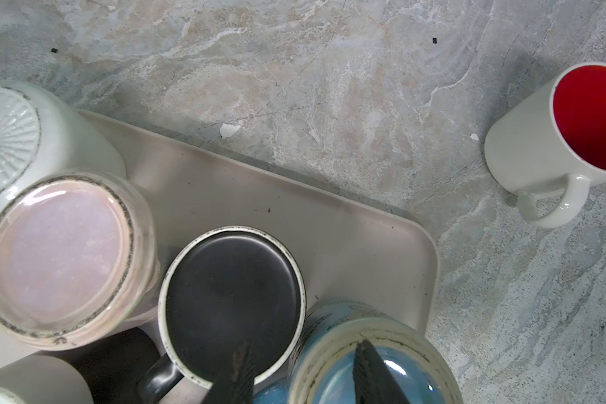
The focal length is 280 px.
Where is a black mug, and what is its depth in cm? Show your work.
Position in the image: (233, 296)
Edge pixels: (158, 307), (297, 341)
Size in pixels = √((297 - 158)² + (341 - 307)²) = 143 px
Real size ≈ 7.8 cm
Distance from the camera = focal length · real size / size in pixels = 280 · 7.8 / 143 = 15.3 cm
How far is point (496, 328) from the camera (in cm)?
25.3
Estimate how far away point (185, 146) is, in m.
0.28
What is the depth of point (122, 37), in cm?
30.3
